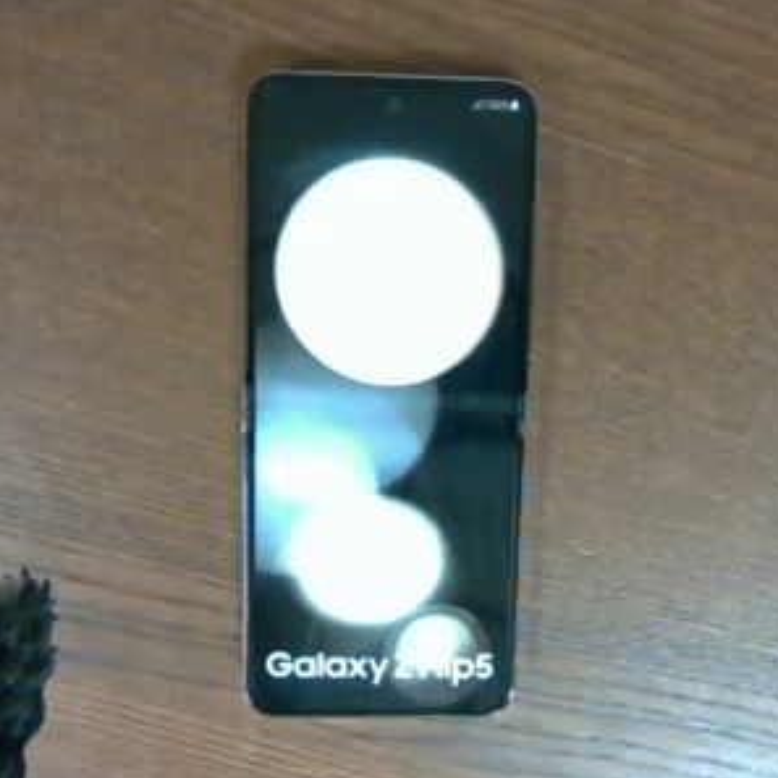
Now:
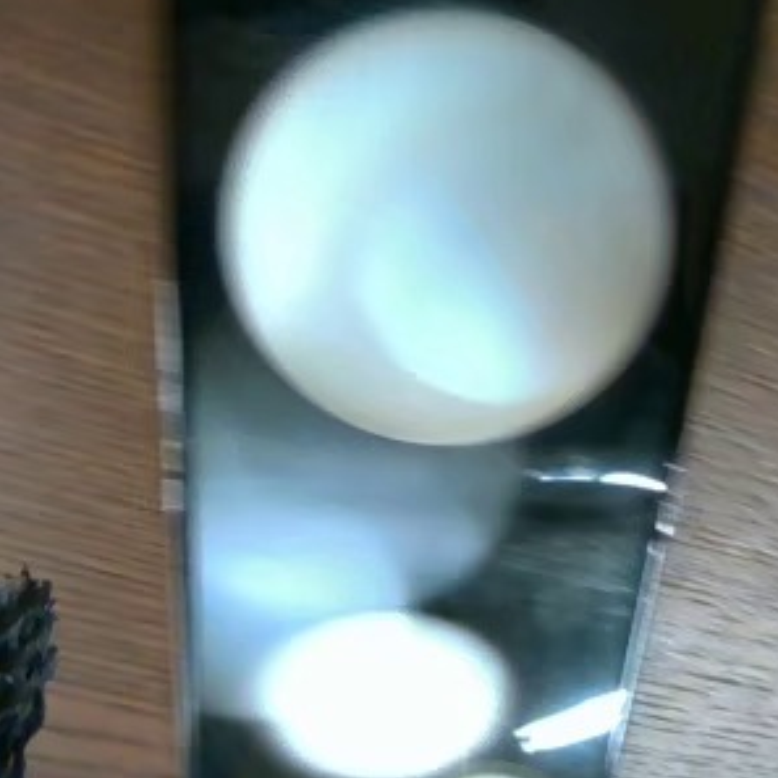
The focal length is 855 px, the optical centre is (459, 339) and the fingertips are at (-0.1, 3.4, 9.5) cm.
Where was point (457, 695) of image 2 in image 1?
[412, 554]
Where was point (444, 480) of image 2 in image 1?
[395, 409]
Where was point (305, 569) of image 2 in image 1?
[316, 469]
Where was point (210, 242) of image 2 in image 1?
[267, 275]
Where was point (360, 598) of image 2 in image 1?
[349, 487]
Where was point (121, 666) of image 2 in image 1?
[206, 551]
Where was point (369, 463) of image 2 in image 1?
[352, 399]
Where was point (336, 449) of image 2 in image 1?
[334, 391]
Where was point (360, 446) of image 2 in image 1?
[347, 388]
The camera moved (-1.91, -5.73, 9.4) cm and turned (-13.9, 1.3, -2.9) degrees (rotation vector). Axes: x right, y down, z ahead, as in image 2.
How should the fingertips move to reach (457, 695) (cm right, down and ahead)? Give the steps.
Match in image 1: (412, 554)
Lens distortion: small
With the camera's turn undone = (412, 554) rotated by (13.9, -1.3, 2.9) degrees = (389, 339)
Shift in y = 339 - 695 = -356 px
Pixels from centre = 339 - 339 = 0 px
Depth = (focal length * move down - pixels from centre * move ahead) / shift = (855 * (-5.73) - 0 * 9.4) / (-356) = (-4899.15 - 0) / (-356) = -4899.15 / (-356) = 13.8 cm
Right of the camera = (x - centre x) * depth / focal length = (457 - 459) * 13.8 / 855 = 0.0 cm
Down from the camera = (y - centre y) * depth / focal length = (695 - 339) * 13.8 / 855 = 5.7 cm
Offset = (right, down, depth) - fingertips = (0.0, 5.7, 13.8) - (-0.1, 3.4, 9.5) = (0.1, 2.3, 4.3) cm
If I closed now, would that point be between the fingertips? no
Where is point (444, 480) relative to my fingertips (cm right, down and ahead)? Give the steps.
Match in image 1: (395, 409)
Lens distortion: small
With the camera's turn undone = (395, 409) rotated by (13.9, -1.3, 2.9) degrees = (376, 196)
Shift in y = 196 - 480 = -284 px
Pixels from centre = 196 - 339 = -143 px
Depth = (focal length * move down - pixels from centre * move ahead) / shift = (855 * (-5.73) - (-143) * 9.4) / (-284) = (-4899.15 - (-1344.2)) / (-284) = -3554.95 / (-284) = 12.5 cm
Right of the camera = (x - centre x) * depth / focal length = (444 - 459) * 12.5 / 855 = -0.2 cm
Down from the camera = (y - centre y) * depth / focal length = (480 - 339) * 12.5 / 855 = 2.1 cm
Offset = (right, down, depth) - fingertips = (-0.2, 2.1, 12.5) - (-0.1, 3.4, 9.5) = (-0.1, -1.3, 3.0) cm
If I closed now, would that point be between the fingertips? no
